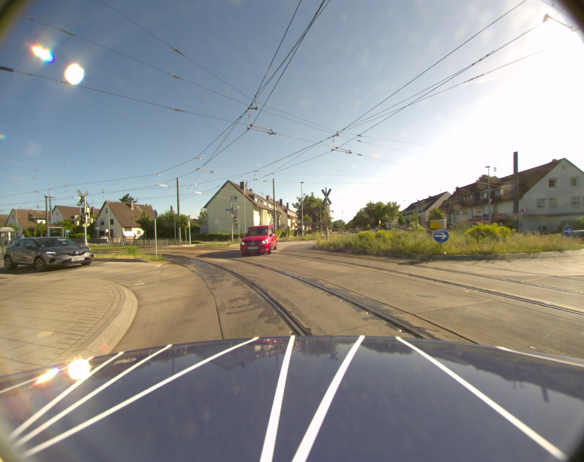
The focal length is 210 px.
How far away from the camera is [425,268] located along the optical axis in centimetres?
762

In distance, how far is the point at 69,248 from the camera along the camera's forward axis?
34.4 ft

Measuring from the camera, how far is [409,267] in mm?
7962

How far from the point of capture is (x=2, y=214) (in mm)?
69659

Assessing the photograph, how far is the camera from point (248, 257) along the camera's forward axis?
12.9 metres

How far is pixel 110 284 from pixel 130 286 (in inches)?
43.1

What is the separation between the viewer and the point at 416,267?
7.85 metres

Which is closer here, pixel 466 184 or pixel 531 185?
pixel 531 185

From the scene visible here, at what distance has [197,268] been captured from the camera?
951 centimetres

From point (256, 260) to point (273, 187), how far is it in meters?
27.2

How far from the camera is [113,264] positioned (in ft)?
38.7

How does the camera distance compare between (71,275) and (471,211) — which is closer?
(71,275)

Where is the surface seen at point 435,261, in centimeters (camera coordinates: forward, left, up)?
(876, -608, -119)

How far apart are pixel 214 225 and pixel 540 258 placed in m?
42.9

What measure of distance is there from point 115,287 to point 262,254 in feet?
26.8

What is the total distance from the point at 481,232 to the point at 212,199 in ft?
136

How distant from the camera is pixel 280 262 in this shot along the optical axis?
10.2 meters

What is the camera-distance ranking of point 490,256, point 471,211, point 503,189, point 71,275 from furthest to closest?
point 471,211, point 503,189, point 71,275, point 490,256

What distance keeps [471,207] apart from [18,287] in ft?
185

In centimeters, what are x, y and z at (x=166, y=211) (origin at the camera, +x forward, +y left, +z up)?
(4002, 2466, 414)

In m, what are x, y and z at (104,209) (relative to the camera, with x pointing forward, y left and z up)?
(50.25, 46.32, 5.86)

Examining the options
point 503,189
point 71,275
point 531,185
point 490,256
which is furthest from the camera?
point 503,189

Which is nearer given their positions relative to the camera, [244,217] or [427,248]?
[427,248]
